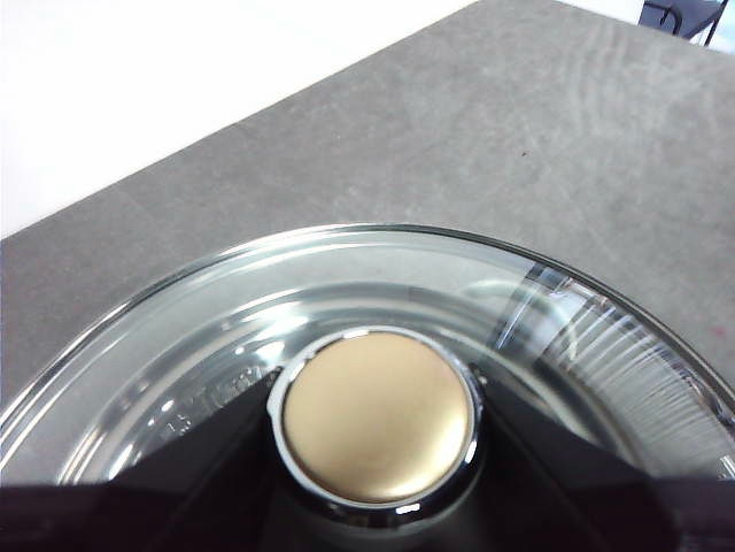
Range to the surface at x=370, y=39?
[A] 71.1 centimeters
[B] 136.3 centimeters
A
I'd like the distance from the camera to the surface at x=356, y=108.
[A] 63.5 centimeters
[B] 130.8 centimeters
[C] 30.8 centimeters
A
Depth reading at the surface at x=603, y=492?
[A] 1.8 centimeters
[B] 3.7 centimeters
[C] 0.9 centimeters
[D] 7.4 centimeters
D
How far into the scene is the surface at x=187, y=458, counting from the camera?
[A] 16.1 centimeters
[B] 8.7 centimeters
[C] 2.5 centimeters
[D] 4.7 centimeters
B
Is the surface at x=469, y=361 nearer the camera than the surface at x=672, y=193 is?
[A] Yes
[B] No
A
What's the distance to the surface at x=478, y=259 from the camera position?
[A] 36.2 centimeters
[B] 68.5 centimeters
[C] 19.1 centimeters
C
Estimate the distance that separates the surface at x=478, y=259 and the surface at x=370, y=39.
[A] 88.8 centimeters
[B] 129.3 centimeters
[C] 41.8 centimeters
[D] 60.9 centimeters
D
